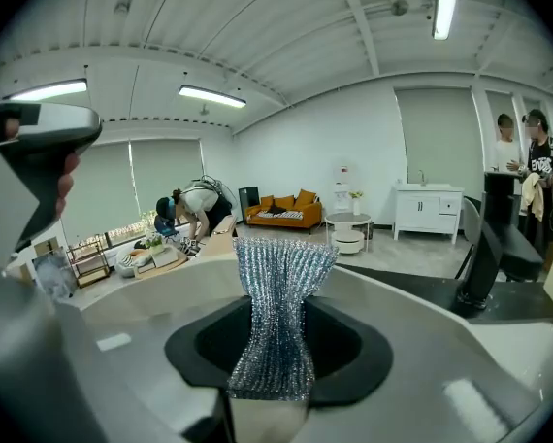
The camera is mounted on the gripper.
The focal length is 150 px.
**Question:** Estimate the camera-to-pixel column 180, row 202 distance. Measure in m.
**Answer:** 1.31 meters

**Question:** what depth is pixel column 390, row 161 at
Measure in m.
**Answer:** 1.98 meters

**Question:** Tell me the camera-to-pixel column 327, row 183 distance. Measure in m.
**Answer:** 2.76 meters

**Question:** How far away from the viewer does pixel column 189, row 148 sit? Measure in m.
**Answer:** 3.17 meters

